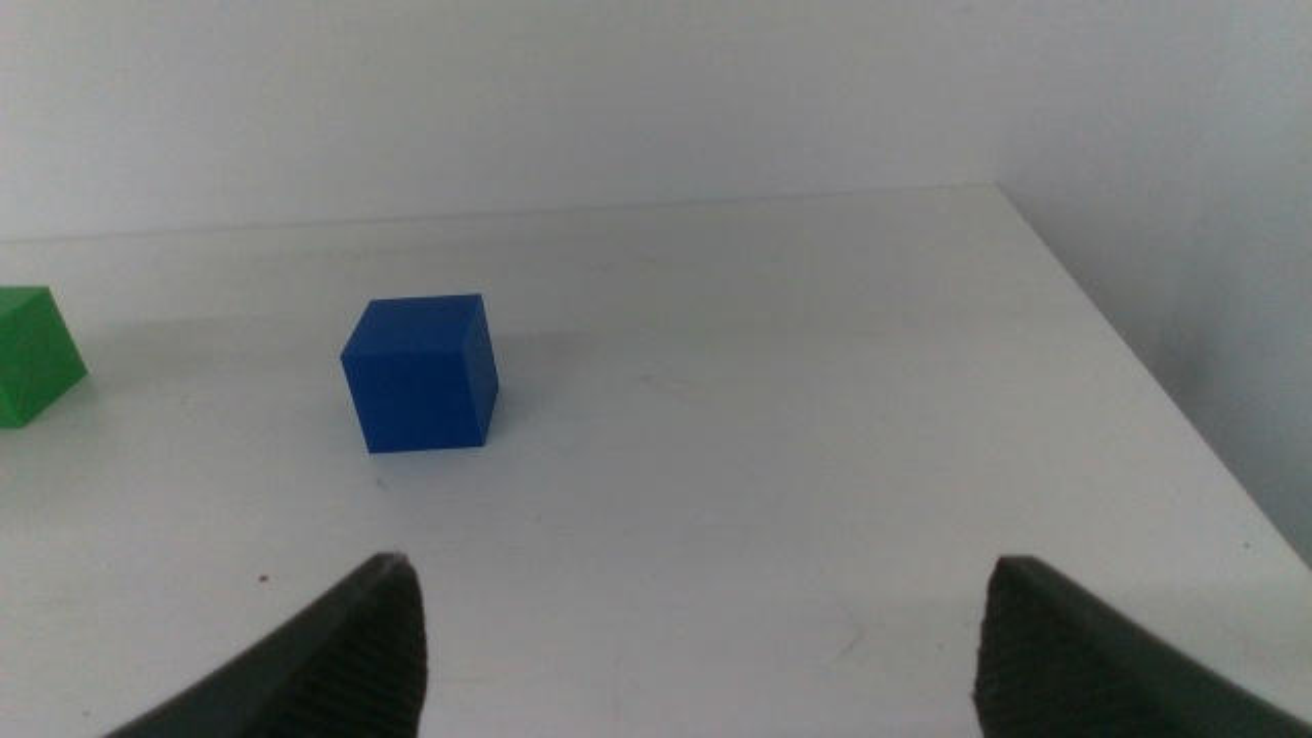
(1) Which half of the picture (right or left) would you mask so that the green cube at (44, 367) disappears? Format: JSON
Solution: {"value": "left"}
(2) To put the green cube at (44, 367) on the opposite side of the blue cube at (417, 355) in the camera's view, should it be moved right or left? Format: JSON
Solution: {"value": "right"}
